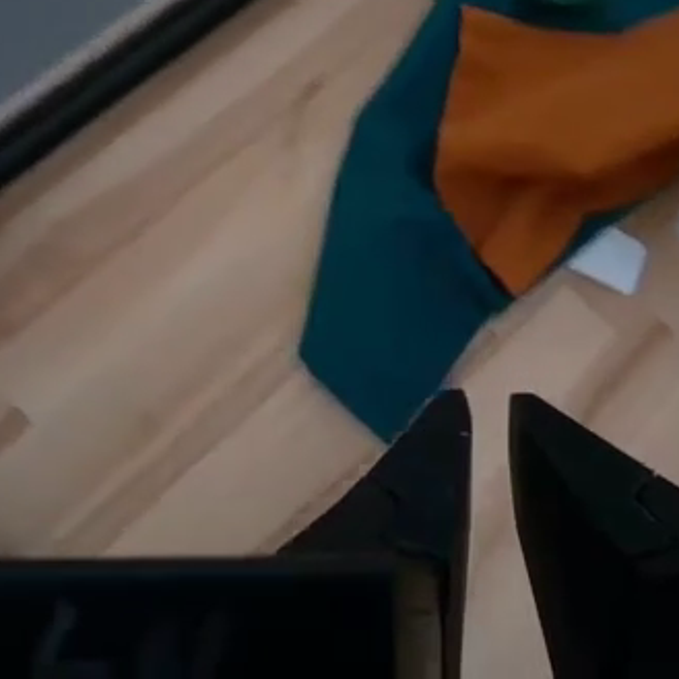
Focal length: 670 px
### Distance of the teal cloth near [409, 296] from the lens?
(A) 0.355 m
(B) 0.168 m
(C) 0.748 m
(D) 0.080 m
A

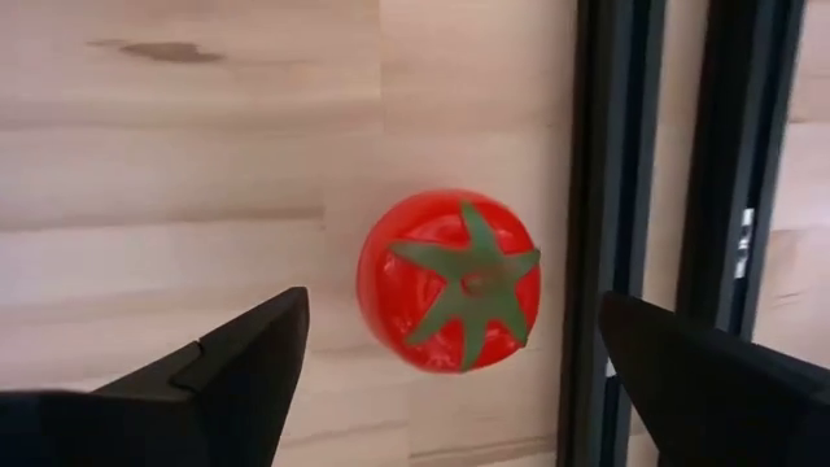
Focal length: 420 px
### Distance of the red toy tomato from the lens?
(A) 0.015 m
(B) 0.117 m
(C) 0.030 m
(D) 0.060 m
B

